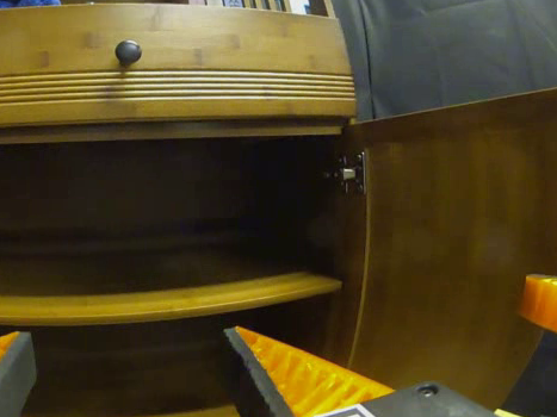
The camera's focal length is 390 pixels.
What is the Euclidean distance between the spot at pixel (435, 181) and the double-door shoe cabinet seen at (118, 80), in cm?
I'd say 34.6 cm.

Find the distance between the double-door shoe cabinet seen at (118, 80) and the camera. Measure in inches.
Somewhere near 13.5 in.

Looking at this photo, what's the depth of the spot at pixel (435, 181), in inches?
I'd estimate 14.4 in.

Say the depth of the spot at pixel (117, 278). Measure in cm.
Estimated at 51.8 cm.

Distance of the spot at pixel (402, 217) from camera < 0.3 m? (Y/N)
N

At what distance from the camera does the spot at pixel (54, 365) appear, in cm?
67.4 cm from the camera.

